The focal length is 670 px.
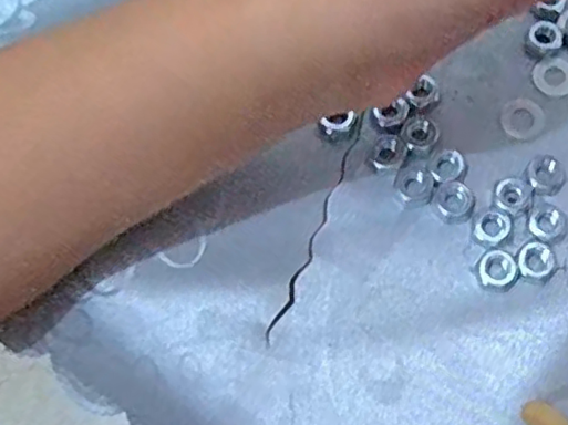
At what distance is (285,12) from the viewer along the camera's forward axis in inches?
6.62

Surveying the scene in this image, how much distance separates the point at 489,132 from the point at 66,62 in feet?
0.452

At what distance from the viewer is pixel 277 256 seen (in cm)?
23.1

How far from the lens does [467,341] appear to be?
0.211m

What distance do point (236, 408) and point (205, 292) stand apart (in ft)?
0.129

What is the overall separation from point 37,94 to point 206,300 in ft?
0.259

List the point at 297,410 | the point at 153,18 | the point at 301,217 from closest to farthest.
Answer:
the point at 153,18 → the point at 297,410 → the point at 301,217

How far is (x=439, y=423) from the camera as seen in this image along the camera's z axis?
204 millimetres

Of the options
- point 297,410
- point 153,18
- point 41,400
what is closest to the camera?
point 153,18

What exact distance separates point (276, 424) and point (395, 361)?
0.042 meters

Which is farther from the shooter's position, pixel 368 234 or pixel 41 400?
pixel 41 400

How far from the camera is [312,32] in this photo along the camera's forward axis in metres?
0.168

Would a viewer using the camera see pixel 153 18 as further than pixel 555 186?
No

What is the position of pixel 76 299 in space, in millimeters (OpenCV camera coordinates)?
(-68, 30, 243)

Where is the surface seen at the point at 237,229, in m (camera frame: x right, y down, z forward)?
(-0.015, 0.006, 0.238)

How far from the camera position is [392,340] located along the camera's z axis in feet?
0.708

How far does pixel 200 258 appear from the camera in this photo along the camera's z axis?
0.236 meters

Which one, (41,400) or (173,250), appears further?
(41,400)

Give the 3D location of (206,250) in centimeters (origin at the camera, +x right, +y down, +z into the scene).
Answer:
(-2.5, 1.3, 23.7)

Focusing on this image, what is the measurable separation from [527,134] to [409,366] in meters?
0.095

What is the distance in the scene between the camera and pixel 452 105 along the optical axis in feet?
0.796

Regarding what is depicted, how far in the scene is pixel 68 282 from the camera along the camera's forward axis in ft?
0.795

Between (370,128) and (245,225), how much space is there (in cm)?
5.6
